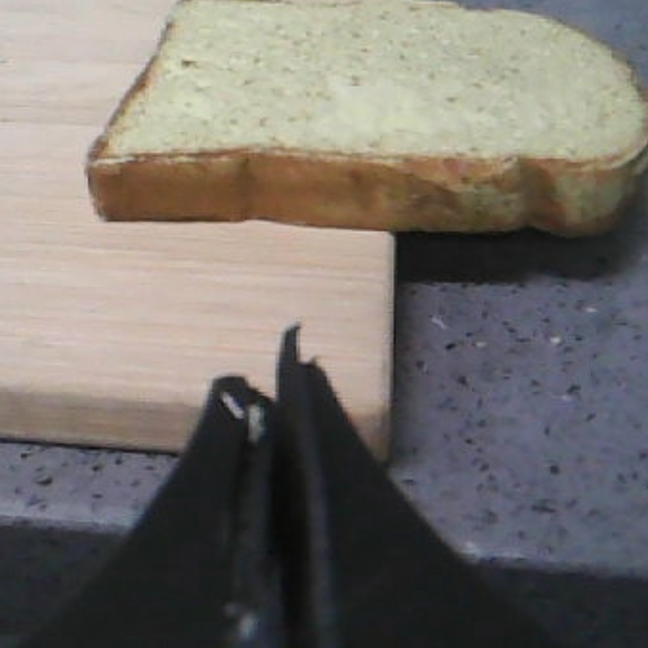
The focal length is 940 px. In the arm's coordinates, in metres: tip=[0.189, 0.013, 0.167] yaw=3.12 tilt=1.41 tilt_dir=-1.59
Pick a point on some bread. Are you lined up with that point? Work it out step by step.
Bread: pixel (385, 113)
Where the gripper would land, going straight down: below the image
Gap right in the image ≈ 0.030 m
Gap up in the image ≈ 0.143 m
Image right, in the arm's axes = (cos(yaw), sin(yaw)) = (cos(3.12), sin(3.12)) = (-1.000, 0.022)
Image up, in the arm's axes = (-sin(yaw), cos(yaw)) = (-0.022, -1.000)
Move = gap right * image right + gap up * image up = 0.030 * (-1.000, 0.022) + 0.143 * (-0.022, -1.000) = (-0.033, -0.142) m
New position = tip + move = (0.189, 0.013) + (-0.033, -0.142) = (0.156, -0.129) m
Distance to move = sqrt((-0.033)^2 + (-0.142)^2) = 0.146 m
Lined up (within 0.02 m)? 0.146 >= 0.02, so no
